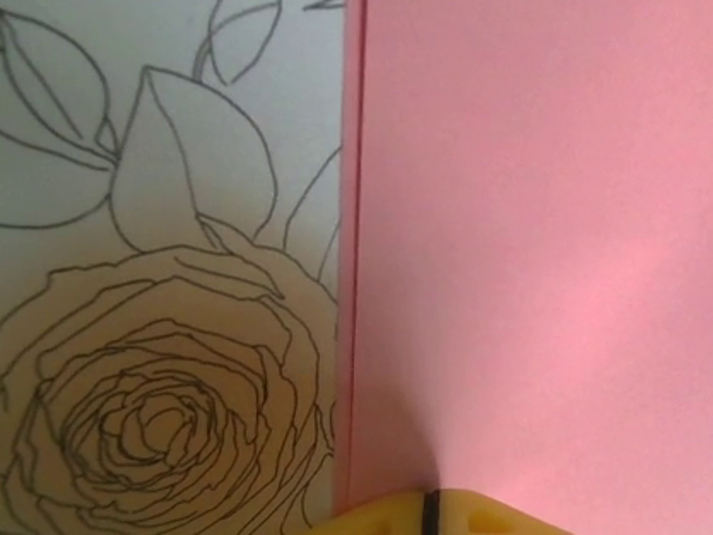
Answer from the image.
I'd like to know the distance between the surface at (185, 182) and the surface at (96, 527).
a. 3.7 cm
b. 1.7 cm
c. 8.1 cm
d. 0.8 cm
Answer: a. 3.7 cm
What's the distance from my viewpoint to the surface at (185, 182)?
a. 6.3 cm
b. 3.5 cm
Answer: a. 6.3 cm
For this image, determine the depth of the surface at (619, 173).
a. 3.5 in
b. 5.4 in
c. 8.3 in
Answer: a. 3.5 in
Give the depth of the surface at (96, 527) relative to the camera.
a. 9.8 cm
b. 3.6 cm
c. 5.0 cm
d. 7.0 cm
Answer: d. 7.0 cm
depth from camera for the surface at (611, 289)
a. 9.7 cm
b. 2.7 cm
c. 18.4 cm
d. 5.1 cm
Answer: a. 9.7 cm
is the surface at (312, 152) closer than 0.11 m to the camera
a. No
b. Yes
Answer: b. Yes
